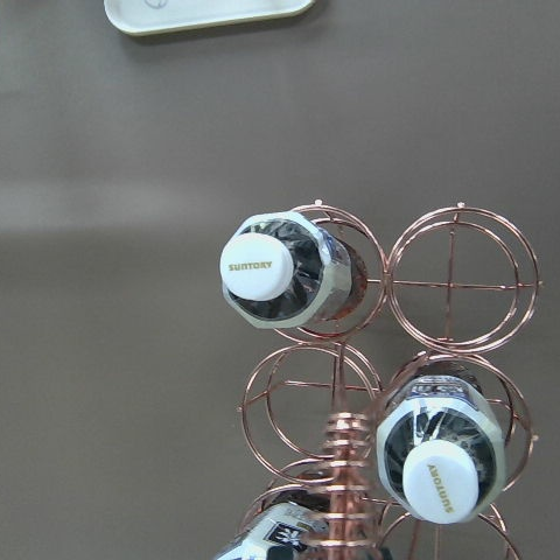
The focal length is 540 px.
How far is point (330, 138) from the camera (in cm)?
51.7
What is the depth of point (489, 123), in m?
0.49
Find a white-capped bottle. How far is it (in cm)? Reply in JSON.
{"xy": [288, 274], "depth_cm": 27.1}
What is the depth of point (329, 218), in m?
0.49
